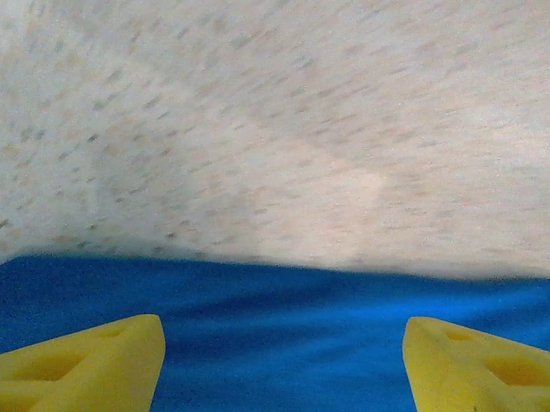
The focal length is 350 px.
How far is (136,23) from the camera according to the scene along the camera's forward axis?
11.9 cm

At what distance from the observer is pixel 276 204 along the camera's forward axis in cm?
14.6

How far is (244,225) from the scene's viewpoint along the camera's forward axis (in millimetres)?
143

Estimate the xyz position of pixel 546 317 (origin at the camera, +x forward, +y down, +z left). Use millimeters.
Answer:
(214, 70, -172)

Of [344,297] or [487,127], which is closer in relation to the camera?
[344,297]

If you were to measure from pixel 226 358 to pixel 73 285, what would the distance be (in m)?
0.066

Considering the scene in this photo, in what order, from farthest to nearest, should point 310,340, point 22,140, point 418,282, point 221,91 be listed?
point 418,282 > point 310,340 > point 221,91 > point 22,140

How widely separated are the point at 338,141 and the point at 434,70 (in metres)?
0.064

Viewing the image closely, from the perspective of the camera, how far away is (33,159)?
114mm

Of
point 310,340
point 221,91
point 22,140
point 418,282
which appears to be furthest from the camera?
point 418,282

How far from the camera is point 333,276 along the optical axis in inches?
6.29

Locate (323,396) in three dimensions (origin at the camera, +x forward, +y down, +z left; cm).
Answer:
(16.5, 9.2, -2.4)

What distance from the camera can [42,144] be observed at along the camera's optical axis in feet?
0.374

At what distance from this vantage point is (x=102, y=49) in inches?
4.60

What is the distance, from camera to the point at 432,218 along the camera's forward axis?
7.02 inches

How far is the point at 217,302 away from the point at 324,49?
114 mm

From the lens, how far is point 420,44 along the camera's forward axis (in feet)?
0.532

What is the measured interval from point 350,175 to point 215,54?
0.076m

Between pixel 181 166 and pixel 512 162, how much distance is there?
0.182 meters

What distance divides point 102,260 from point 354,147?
0.113m

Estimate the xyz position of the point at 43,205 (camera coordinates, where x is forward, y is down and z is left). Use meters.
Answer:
(0.116, 0.000, 0.078)

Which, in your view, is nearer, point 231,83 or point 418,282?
point 231,83
